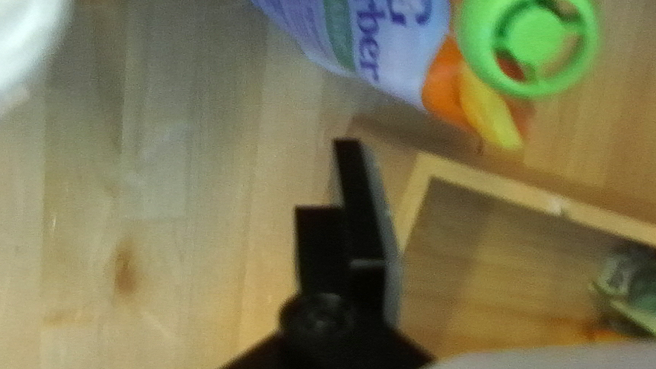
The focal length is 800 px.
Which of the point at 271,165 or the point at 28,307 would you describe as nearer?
the point at 28,307

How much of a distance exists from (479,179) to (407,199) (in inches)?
1.14

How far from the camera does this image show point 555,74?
0.19 meters

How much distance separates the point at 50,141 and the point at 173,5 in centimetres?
6.8

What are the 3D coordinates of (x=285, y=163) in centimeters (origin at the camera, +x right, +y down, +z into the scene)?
(-1.8, -0.9, 33.6)

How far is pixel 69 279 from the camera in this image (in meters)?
0.31

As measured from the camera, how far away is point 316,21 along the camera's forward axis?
25.3 centimetres

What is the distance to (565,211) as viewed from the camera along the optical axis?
32.0 centimetres

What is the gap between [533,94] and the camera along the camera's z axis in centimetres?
19.1

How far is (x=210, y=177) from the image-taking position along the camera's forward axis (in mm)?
322

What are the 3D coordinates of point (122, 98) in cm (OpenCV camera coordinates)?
(-7.8, -3.3, 29.6)

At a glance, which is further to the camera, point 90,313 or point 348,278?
point 90,313

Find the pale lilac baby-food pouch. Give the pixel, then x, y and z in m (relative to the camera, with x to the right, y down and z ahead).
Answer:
(365, 14), at (0.011, -0.050, 0.232)

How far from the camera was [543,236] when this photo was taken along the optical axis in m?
0.40

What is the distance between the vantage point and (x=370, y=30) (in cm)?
23.2

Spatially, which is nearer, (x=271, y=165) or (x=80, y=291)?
(x=80, y=291)

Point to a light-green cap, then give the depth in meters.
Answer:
(529, 32), 0.183 meters

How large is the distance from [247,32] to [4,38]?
183mm

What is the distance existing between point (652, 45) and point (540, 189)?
0.458 ft
